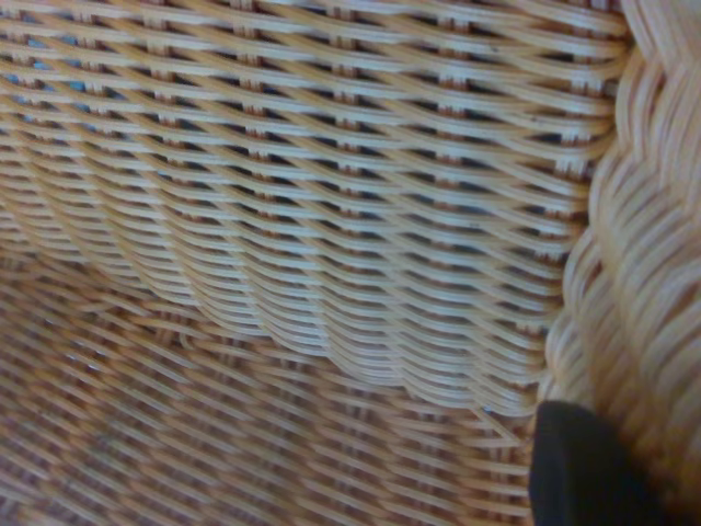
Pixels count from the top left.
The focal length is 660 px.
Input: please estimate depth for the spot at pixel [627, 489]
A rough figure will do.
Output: 9 centimetres.
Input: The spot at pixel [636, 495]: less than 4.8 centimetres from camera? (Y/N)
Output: N.
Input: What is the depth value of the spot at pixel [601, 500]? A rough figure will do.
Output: 9 centimetres.
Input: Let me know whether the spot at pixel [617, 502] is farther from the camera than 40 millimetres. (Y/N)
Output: Y.
